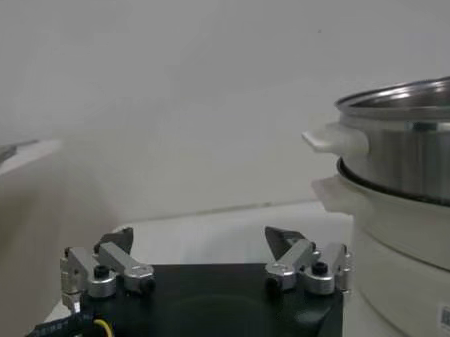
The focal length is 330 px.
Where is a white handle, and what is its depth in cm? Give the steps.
Location: (336, 139)
Edge pixels: (304, 140), (367, 140)
Size in pixels = 367 − 304 = 63 px
Actual size ≈ 5.8 cm
Depth = focal length × actual size / size in pixels = 330 × 5.8 / 63 = 30.4 cm
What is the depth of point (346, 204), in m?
0.313
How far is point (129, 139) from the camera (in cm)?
70.7
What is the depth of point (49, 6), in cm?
67.3
